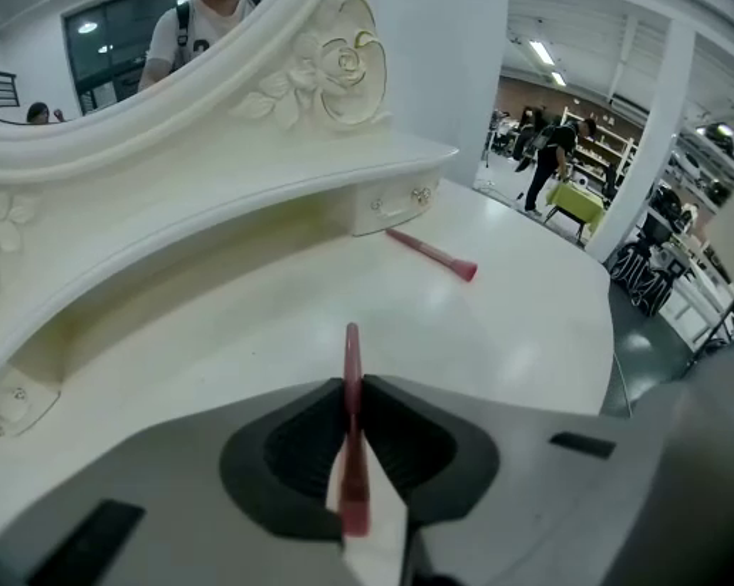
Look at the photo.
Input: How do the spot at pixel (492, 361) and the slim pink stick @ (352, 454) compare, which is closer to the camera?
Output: The slim pink stick @ (352, 454)
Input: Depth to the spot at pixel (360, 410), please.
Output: 10.6 cm
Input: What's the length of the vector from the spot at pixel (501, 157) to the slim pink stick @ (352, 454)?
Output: 517.5 cm
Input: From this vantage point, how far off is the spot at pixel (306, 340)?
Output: 16.6 cm
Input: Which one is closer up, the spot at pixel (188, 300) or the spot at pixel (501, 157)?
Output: The spot at pixel (188, 300)
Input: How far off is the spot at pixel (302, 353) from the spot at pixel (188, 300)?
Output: 13.7 cm
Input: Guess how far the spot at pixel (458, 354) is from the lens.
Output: 16.6 cm
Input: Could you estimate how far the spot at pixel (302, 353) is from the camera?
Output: 15.9 cm
